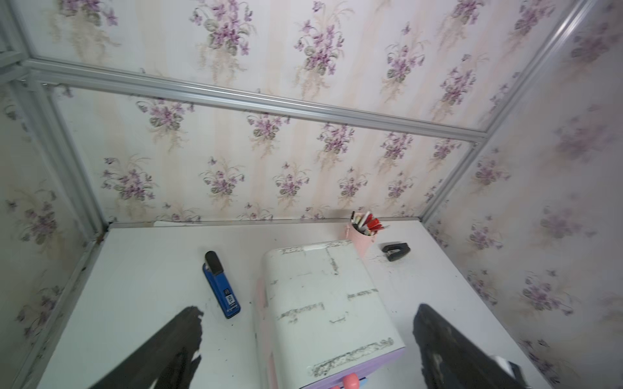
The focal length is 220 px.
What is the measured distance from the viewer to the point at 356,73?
560mm

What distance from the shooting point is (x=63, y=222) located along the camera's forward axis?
49.5 centimetres

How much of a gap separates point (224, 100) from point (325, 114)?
0.26m

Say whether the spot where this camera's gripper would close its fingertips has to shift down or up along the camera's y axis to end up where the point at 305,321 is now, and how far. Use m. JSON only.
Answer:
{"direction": "down", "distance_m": 0.129}

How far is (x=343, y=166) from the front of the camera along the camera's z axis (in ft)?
2.43

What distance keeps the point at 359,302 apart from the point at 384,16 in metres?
0.57

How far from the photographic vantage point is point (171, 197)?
0.62 m

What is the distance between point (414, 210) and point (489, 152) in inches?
13.57

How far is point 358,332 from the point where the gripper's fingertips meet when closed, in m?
0.28

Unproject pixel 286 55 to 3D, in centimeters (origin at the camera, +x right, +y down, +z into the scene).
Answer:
(-4.7, -28.7, 49.2)

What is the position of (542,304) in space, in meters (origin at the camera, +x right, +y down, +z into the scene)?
(0.704, 0.316, 0.654)

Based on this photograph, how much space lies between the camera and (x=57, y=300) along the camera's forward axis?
48.2cm

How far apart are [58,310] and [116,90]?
1.496ft

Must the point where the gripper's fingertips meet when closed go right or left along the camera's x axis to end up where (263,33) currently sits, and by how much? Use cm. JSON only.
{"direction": "left", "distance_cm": 9.1}

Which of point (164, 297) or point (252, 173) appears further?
point (252, 173)

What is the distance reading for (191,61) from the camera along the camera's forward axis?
0.45 meters

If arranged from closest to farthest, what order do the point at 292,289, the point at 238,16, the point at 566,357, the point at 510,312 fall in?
the point at 292,289 < the point at 238,16 < the point at 566,357 < the point at 510,312

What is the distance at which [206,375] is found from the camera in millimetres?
423

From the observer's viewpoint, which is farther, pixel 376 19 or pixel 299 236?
pixel 299 236

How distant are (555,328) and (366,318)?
27.75 inches

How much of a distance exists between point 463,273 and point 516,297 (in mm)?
168

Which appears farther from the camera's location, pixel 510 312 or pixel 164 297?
pixel 510 312

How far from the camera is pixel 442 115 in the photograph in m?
0.72

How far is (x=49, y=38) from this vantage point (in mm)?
369

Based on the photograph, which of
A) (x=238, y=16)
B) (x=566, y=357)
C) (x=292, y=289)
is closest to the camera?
(x=292, y=289)

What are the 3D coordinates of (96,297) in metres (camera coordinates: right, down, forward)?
(-0.456, 0.214, 0.469)

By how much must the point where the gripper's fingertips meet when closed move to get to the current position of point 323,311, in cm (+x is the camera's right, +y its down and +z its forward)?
(2.4, 12.3, 24.1)
